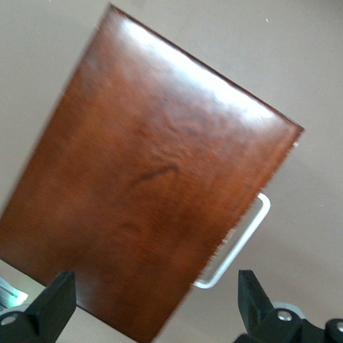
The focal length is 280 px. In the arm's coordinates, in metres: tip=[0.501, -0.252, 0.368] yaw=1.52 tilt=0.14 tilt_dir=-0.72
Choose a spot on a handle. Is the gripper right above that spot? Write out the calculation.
Handle: at (238, 243)
Spot straight below the gripper: (177, 200)
Error right in the image ≈ 0.104 m
Error up in the image ≈ -0.147 m
Image right, in the arm's axes = (cos(yaw), sin(yaw)) = (cos(1.52), sin(1.52)) = (0.051, 0.999)
Image up, in the arm's axes = (-sin(yaw), cos(yaw)) = (-0.999, 0.051)
Move = error right × image right + error up × image up = 0.104 × (0.051, 0.999) + (-0.147) × (-0.999, 0.051) = (0.152, 0.096) m
Goal = tip + move = (0.501, -0.252) + (0.152, 0.096) = (0.653, -0.156) m
Length of the move = √(0.152² + 0.096²) = 0.180 m
Lined up (within 0.02 m)? 0.180 ≥ 0.02, so no
